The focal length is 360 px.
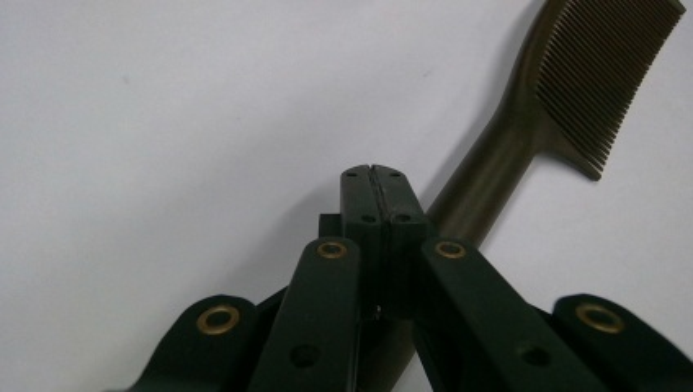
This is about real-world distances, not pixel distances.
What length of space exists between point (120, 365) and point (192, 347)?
6.5cm

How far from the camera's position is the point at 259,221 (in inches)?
4.41

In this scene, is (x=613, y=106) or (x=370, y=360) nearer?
(x=370, y=360)

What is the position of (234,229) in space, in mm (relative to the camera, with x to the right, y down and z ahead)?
(-34, 11, 110)

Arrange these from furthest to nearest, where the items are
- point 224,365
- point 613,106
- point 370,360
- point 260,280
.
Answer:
point 613,106
point 260,280
point 370,360
point 224,365

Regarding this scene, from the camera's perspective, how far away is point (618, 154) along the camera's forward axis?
131 mm

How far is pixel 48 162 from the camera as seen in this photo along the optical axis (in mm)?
113

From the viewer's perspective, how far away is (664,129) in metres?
0.136

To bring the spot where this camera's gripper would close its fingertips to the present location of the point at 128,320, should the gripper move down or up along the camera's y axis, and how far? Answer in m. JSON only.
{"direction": "down", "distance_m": 0.029}

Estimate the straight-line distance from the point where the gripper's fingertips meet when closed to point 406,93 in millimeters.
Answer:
50

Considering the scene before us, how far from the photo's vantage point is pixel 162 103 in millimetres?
123

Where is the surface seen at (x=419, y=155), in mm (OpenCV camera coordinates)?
(26, -14, 124)

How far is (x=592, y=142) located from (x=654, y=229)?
3.6cm

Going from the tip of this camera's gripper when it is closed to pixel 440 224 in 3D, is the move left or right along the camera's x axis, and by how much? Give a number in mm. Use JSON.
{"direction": "right", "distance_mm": 17}

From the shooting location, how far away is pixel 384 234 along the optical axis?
7.0cm

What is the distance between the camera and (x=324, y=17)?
14.2 centimetres

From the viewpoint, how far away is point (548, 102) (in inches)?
5.12

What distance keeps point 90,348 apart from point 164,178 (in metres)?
0.052

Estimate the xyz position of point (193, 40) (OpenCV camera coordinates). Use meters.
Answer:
(-0.057, -0.059, 0.133)

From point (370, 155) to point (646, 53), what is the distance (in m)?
0.130

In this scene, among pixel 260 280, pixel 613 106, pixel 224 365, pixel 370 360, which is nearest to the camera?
pixel 224 365

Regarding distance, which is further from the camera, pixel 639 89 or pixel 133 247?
pixel 639 89

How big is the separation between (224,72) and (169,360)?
0.108 metres

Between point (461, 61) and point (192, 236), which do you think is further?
point (461, 61)

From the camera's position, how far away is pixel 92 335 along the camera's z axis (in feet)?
0.319

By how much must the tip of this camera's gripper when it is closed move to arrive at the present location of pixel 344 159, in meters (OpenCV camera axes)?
(-0.011, -0.019, 0.009)

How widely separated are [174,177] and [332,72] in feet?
0.221
